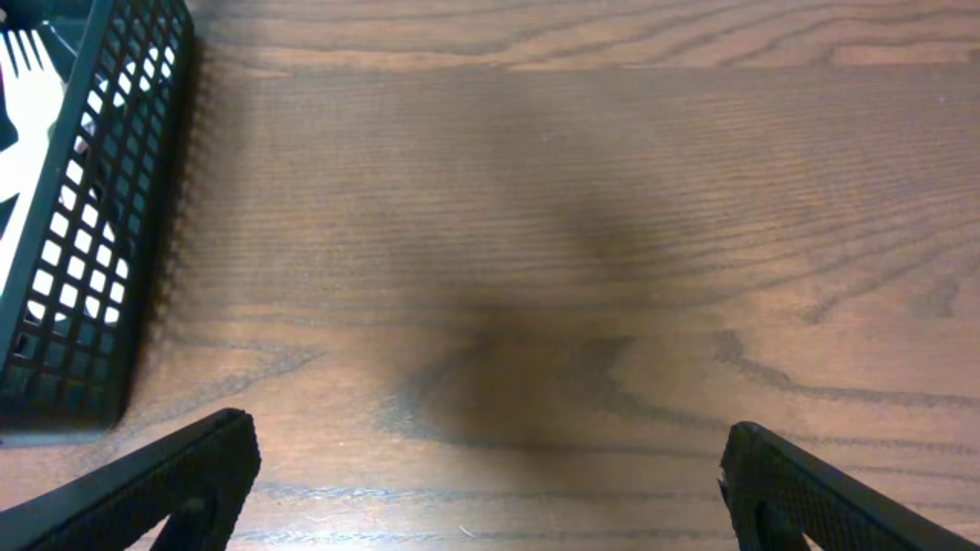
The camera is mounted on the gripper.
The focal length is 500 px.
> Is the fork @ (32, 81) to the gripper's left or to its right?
Left.
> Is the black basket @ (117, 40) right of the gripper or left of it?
Left.
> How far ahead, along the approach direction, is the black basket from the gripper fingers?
0.187 meters.
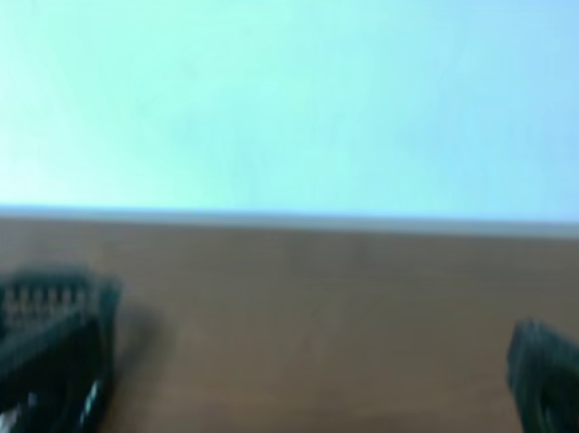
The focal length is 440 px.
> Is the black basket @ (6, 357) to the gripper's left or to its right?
Left.
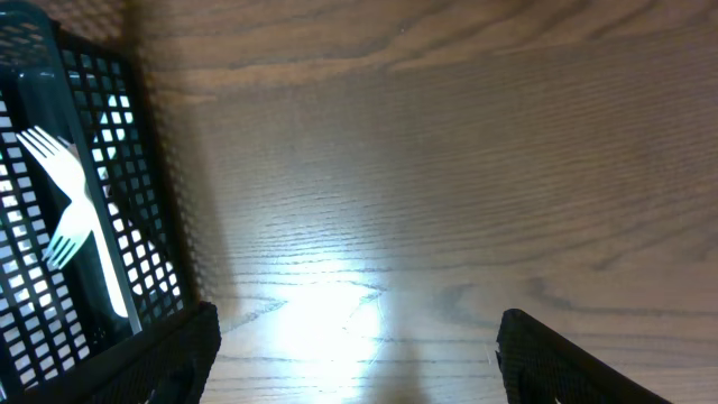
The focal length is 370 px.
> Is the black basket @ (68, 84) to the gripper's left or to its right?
Left.
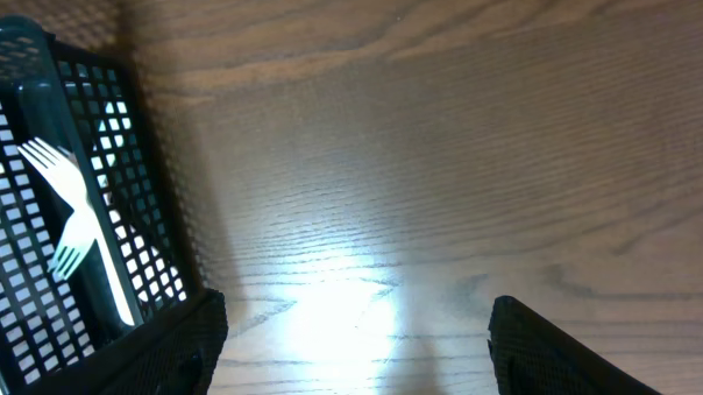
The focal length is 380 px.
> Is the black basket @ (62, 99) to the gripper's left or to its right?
Left.
